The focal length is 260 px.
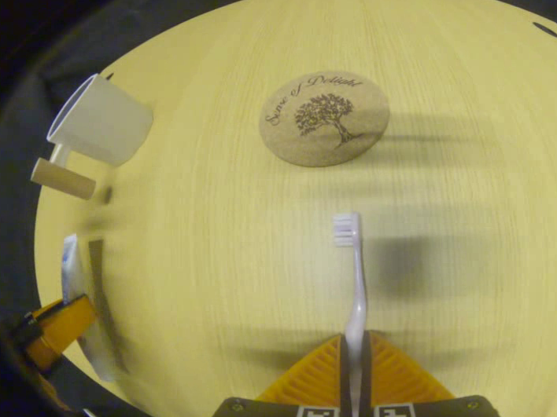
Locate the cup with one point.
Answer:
[101, 121]

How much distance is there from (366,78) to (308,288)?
18.2cm

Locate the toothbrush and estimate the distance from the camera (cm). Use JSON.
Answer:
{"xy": [358, 316], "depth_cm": 13.2}

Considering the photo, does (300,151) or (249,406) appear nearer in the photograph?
(249,406)

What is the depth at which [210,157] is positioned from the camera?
20.1 cm

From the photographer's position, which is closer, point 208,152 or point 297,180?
point 297,180

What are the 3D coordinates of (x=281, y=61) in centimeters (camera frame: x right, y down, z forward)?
(-1.1, -16.2, 20.9)

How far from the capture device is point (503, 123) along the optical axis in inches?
4.90

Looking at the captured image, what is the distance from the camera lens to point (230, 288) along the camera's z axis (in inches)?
6.61

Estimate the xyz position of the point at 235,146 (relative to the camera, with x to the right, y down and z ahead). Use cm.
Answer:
(-3.6, -5.5, 19.4)

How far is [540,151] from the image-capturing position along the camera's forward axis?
0.354ft

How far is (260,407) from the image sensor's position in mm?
63

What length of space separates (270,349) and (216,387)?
0.08 metres

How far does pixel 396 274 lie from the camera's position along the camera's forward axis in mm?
132

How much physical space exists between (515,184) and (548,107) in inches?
4.67

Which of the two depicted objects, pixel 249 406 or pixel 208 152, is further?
pixel 208 152

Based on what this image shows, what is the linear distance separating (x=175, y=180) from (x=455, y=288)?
233mm

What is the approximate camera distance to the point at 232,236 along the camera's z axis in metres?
0.18

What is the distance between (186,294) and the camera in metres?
0.18
